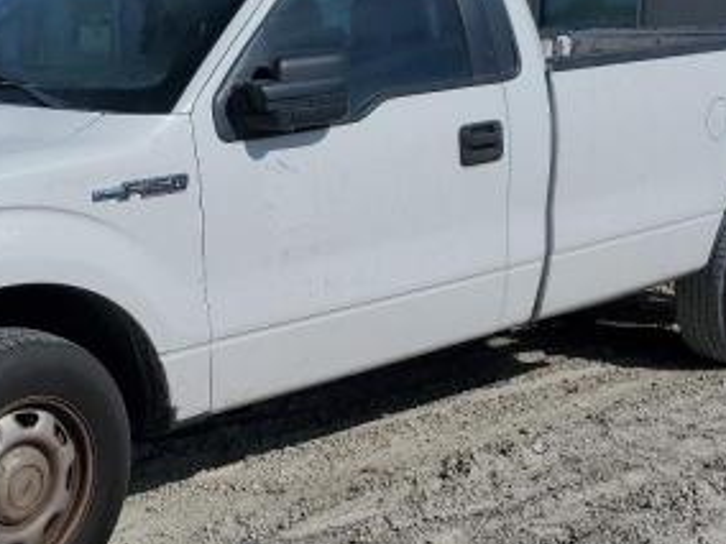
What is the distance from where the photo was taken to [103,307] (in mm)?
3645

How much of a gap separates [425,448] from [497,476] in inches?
14.3

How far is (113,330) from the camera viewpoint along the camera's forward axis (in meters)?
3.77

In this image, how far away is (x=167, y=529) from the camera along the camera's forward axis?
166 inches

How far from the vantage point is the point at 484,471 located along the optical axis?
4.82 meters

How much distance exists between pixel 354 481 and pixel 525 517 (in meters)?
0.61

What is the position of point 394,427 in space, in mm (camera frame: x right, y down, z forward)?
(118, 602, 5283)

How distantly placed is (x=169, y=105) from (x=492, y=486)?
5.88ft

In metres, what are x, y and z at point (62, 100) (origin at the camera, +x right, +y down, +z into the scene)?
(-0.88, -0.50, 3.89)

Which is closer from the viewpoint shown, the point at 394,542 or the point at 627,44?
the point at 394,542

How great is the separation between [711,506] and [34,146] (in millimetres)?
2517

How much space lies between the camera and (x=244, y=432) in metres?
5.18

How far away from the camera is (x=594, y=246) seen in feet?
17.0

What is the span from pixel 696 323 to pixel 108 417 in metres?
3.22

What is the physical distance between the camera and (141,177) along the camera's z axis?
11.9ft

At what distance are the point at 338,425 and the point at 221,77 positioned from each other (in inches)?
73.0

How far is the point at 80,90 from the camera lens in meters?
3.95

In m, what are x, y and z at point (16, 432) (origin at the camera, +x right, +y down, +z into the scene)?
(-0.89, 0.42, 3.42)

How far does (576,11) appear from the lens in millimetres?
12691

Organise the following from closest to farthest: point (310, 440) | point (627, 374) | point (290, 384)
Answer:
point (290, 384) → point (310, 440) → point (627, 374)

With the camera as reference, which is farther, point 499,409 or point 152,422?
point 499,409

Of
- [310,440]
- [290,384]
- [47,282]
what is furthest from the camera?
[310,440]

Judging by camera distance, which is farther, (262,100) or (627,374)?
(627,374)
